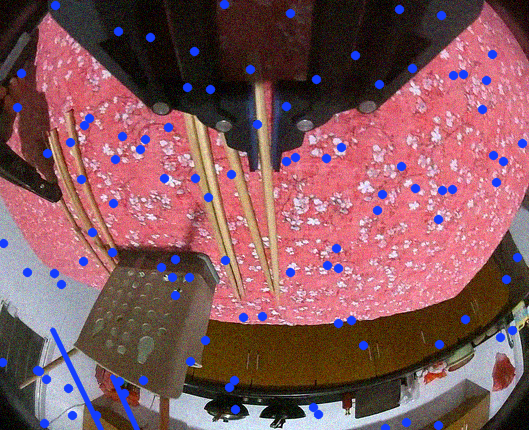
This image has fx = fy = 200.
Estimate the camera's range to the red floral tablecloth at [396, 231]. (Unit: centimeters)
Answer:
16.0 centimeters, roughly.
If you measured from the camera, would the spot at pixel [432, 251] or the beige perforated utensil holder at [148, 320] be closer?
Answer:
Looks like the beige perforated utensil holder at [148, 320].
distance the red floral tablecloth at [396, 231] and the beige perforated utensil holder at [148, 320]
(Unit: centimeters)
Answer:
The distance is about 23.5 centimeters.
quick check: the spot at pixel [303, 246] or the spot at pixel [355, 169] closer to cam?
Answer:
The spot at pixel [355, 169].
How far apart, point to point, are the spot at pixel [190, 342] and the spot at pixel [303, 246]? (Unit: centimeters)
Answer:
About 13.1 centimeters, straight-line.
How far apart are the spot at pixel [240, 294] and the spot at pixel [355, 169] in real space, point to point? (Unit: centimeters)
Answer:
The distance is about 19.4 centimeters.
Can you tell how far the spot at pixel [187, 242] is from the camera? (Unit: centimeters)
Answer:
About 18.5 centimeters from the camera.
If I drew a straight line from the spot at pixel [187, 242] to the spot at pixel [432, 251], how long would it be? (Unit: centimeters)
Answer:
The distance is about 27.4 centimeters.
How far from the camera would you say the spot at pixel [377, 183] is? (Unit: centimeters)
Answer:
Its depth is about 13.2 centimeters.
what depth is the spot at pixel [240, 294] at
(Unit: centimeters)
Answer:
Around 23.8 centimeters.
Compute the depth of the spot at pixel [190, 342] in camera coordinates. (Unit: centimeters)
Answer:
The camera is 13.5 centimeters from the spot at pixel [190, 342].
